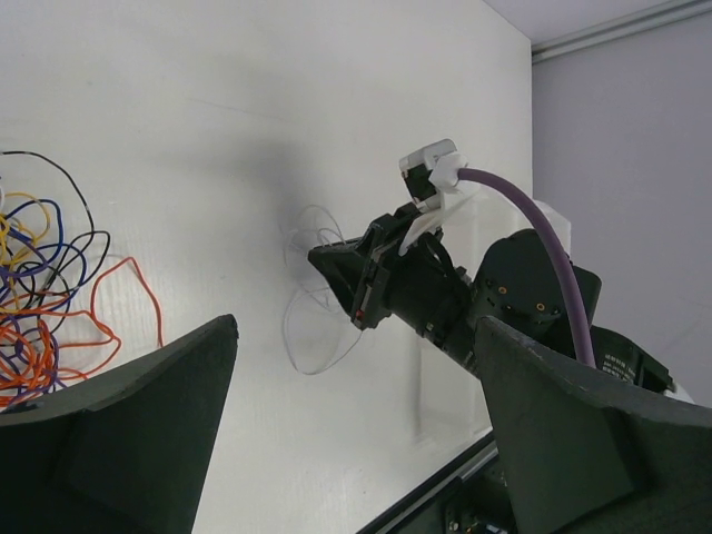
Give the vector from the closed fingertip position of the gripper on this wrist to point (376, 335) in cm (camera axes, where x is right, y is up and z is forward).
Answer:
(2.2, -5.4, 35.5)

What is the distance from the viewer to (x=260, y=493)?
0.390m

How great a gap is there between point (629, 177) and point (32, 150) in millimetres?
866

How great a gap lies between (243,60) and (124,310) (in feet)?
0.738

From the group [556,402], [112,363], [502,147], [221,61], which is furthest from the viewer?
[502,147]

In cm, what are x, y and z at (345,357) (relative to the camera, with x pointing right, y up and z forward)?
(-1.4, -8.9, 46.7)

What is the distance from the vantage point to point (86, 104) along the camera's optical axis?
11.03 inches

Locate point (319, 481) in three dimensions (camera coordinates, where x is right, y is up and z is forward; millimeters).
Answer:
(-40, -211, 443)

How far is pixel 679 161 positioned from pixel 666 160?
18mm

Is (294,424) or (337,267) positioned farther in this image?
(294,424)

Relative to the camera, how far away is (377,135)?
0.496 metres

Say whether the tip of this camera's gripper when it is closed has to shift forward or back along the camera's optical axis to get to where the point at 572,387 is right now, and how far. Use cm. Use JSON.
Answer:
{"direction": "back", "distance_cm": 6.6}

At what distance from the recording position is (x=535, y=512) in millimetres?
98

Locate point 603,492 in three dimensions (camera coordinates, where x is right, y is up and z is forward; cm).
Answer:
(4.0, -3.6, 7.1)

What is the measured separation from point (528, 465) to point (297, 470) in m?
0.364

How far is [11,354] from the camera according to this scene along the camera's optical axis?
9.97 inches

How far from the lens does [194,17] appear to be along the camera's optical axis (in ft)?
1.090

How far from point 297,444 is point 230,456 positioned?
7.4cm

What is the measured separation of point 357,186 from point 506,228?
238 millimetres

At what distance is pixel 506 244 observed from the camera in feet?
0.834

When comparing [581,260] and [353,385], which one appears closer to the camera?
[353,385]

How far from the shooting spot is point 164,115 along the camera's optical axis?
1.041 feet

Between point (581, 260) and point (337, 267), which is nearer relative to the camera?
point (337, 267)

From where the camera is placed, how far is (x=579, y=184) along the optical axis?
0.834 m

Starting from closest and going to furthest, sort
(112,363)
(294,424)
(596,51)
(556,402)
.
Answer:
(556,402) → (112,363) → (294,424) → (596,51)

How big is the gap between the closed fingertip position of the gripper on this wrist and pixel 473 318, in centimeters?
14.8

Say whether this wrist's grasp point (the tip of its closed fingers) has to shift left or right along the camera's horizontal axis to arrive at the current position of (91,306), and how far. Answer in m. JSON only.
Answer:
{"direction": "left", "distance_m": 0.164}
